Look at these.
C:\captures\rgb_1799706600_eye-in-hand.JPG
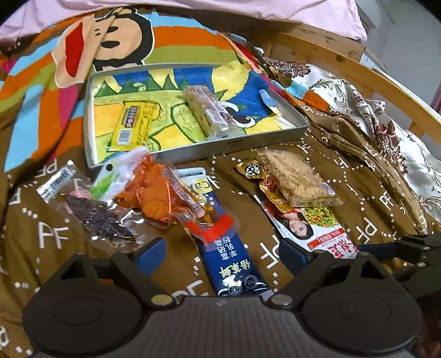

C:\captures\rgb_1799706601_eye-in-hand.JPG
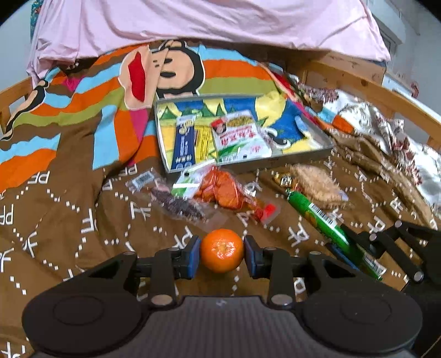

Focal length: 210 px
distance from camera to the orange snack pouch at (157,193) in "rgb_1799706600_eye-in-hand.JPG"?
170 millimeters
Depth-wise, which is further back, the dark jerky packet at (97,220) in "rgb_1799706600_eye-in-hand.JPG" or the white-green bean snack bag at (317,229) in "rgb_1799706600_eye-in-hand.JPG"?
The white-green bean snack bag
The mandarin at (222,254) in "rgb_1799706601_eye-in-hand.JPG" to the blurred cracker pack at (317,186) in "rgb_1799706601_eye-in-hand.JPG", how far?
217 millimeters
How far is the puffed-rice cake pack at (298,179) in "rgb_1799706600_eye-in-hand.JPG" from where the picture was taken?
225 millimeters
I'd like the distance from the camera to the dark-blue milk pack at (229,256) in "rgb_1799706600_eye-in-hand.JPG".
165 millimeters
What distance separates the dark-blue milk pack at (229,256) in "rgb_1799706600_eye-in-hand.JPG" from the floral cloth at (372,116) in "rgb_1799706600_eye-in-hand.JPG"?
426 millimeters
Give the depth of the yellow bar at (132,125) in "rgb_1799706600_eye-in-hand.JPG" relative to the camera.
252 millimeters
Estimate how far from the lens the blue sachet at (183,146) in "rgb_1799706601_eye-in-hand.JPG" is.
350 millimeters
